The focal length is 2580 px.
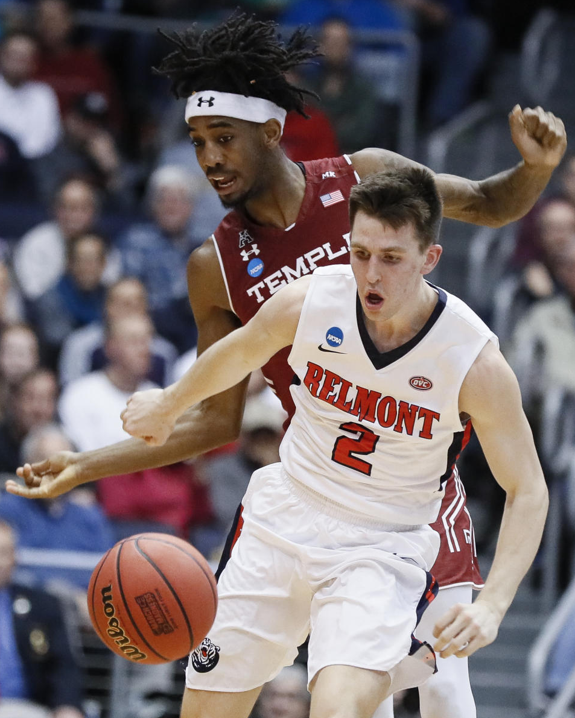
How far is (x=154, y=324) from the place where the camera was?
713 inches

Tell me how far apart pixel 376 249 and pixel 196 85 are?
1.94m

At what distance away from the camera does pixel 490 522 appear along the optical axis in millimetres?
16187

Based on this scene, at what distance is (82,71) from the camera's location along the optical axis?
21.6 metres

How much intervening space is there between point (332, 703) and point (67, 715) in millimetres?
6196

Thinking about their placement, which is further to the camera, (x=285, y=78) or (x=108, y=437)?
(x=108, y=437)

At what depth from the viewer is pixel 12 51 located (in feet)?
67.0

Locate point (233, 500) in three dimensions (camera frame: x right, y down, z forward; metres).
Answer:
(-0.32, 0.85, 15.39)

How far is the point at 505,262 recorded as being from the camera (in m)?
19.4

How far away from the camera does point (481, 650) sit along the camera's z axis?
1594 cm

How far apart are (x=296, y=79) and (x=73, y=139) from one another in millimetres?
2418

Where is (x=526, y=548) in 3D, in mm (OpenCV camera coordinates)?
(696, 554, 7523)

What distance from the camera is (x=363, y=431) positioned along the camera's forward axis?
8.05 metres

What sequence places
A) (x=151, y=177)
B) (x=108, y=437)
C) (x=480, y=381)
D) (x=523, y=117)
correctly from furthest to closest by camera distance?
1. (x=151, y=177)
2. (x=108, y=437)
3. (x=523, y=117)
4. (x=480, y=381)

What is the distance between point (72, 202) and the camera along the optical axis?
738 inches

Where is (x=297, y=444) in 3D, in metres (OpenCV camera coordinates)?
(0.03, 0.28, 8.48)

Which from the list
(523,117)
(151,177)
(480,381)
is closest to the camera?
(480,381)

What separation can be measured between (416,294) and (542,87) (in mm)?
15283

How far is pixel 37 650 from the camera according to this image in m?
13.8

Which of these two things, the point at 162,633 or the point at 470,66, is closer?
the point at 162,633

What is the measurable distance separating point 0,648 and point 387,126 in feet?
25.1

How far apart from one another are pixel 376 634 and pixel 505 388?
0.82 meters

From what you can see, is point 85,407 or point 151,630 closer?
point 151,630
